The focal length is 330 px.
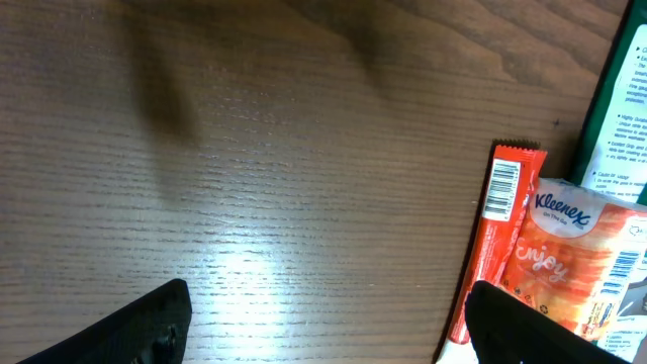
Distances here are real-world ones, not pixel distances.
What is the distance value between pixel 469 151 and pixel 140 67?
0.515ft

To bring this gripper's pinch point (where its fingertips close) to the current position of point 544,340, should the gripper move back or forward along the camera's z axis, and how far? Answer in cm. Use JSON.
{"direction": "back", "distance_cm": 3.3}

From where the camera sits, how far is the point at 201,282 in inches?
6.15

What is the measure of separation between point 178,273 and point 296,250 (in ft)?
0.184

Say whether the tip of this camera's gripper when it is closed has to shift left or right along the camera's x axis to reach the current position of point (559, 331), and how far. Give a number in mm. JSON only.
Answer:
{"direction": "right", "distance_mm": 47}

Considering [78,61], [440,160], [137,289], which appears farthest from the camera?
[440,160]

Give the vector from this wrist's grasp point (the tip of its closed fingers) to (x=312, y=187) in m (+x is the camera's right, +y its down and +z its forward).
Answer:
(-0.005, -0.031, 0.061)

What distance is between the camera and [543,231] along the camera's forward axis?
0.180 metres

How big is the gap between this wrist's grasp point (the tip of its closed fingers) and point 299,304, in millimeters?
87

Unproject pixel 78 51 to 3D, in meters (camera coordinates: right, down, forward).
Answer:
(-0.089, -0.047, 0.117)

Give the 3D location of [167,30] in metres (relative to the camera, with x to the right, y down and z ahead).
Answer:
(-0.059, -0.057, 0.122)

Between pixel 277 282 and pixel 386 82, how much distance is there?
0.111m

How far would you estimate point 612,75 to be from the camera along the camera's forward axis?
7.09 inches

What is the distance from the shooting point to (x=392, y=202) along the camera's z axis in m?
0.171

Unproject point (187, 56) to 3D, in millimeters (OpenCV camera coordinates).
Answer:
(-54, -49, 126)

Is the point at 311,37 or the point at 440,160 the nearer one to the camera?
the point at 311,37

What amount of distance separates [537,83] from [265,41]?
14.2 centimetres

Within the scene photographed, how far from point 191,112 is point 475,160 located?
5.63 inches

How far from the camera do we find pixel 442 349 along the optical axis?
0.210 metres

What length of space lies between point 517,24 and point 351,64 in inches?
3.44

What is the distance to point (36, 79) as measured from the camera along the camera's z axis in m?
0.116

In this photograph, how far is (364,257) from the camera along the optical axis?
17.6 centimetres

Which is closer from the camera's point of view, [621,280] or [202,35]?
[202,35]

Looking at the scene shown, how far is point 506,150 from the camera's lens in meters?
0.176

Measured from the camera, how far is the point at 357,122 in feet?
0.500

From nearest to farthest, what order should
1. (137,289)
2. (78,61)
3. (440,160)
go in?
(78,61), (137,289), (440,160)
